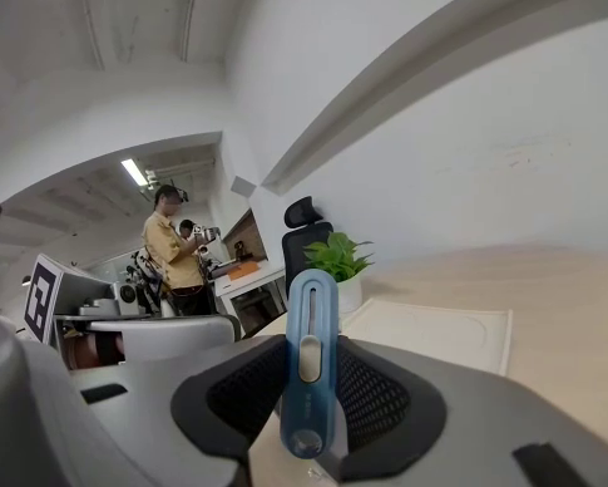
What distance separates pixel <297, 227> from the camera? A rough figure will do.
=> 139 cm
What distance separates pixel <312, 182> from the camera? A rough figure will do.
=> 122 cm
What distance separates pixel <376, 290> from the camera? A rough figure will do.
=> 56 cm
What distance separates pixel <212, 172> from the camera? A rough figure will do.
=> 376 cm
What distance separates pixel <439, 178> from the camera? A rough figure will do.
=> 58 cm
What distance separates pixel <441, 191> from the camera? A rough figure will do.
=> 58 cm
